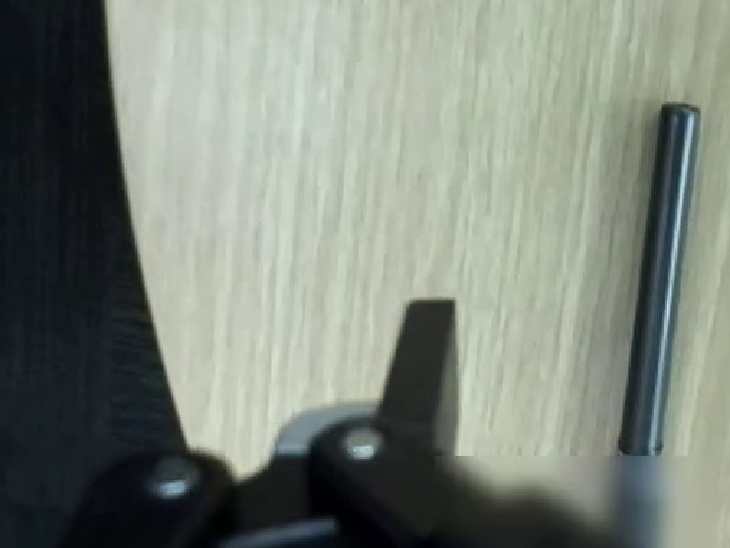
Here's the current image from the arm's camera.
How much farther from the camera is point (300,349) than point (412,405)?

~140 mm

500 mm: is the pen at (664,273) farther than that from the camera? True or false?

false

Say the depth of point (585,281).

~248 mm

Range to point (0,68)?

~1091 mm

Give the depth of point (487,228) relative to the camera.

~249 mm

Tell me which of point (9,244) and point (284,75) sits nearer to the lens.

point (284,75)

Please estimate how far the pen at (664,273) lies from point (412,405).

~125 mm

